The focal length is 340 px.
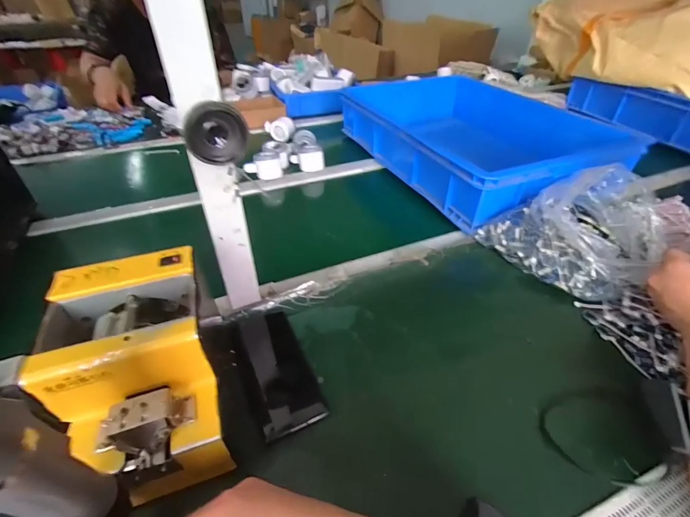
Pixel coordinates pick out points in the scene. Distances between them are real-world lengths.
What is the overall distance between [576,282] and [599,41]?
886mm

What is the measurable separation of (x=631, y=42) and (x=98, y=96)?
1.471 m

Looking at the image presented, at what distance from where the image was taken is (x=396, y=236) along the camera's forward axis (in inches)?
38.54

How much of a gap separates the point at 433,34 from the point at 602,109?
1209mm

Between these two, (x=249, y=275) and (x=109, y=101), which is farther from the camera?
(x=109, y=101)

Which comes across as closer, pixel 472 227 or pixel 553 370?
pixel 553 370

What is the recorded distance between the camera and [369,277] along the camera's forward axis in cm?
53.3

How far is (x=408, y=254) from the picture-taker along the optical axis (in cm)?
56.4

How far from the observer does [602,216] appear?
56.9cm

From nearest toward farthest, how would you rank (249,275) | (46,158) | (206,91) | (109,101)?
1. (206,91)
2. (249,275)
3. (46,158)
4. (109,101)

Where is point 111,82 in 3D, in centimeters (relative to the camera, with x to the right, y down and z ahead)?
(-69.4, -52.4, 101.6)

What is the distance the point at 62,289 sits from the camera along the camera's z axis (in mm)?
321

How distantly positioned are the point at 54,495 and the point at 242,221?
274mm

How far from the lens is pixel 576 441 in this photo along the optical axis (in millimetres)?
355

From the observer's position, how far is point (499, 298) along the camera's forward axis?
1.670 feet

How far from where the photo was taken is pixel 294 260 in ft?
3.209

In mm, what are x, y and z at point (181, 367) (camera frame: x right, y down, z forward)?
(-144, 96, 300)

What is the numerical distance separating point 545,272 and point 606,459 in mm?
249

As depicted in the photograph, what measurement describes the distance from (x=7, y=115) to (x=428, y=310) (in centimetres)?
128.8

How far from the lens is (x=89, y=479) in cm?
22.5

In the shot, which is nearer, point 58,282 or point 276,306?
point 58,282

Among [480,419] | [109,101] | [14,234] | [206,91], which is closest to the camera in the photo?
[206,91]

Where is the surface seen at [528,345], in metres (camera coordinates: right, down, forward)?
(0.240, 0.114, 0.446)
